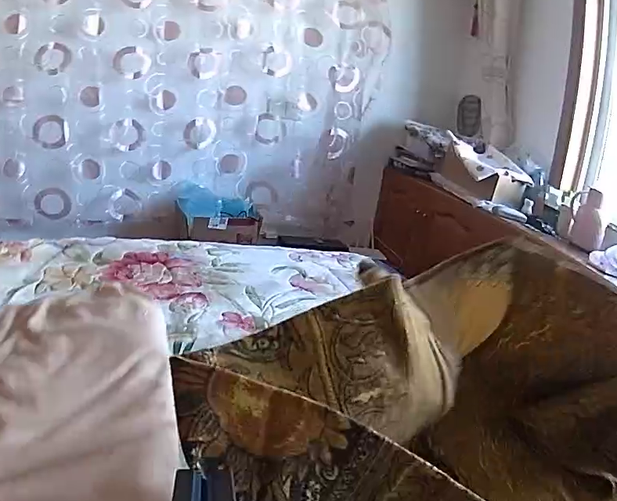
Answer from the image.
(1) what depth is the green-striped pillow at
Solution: There isn't a green-striped pillow in this view.
(2) Locate a beige pillow with one point.
Solution: 60,405
(3) How far back from the lens is pixel 429,121?
Solution: About 239 cm.
(4) Pixel 211,40 is how far from the camera?
Solution: About 185 cm.
